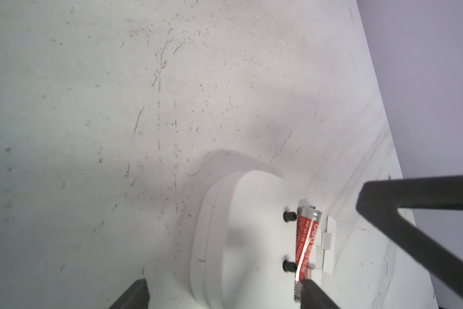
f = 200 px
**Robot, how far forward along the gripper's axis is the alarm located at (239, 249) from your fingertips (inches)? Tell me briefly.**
0.9in in the pointing direction.

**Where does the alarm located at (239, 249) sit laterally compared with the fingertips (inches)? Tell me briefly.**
0.3in right or so.

